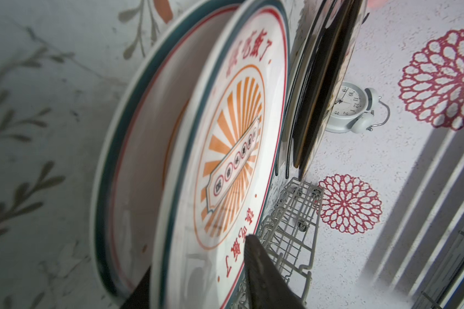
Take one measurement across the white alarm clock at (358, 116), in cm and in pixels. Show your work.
True size ≈ 10.2 cm
Edge pixels: (355, 132), (365, 88)
Size in the image = √((365 - 355)² + (132 - 88)²) = 45 px
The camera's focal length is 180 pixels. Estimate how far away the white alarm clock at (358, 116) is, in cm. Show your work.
Distance from the camera = focal length × true size / size in the image = 180 × 10.2 / 45 = 40.8 cm
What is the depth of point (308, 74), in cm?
21.1
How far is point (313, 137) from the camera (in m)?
0.211
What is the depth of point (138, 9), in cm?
6.6
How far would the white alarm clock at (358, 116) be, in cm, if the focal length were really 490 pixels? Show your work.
Distance from the camera = focal length × true size / size in the image = 490 × 10.2 / 45 = 111.1 cm
